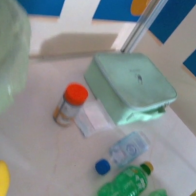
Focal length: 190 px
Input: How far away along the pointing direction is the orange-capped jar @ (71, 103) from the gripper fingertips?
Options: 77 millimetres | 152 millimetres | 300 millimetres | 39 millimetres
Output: 300 millimetres
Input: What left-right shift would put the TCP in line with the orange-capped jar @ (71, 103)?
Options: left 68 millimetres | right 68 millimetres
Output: left 68 millimetres
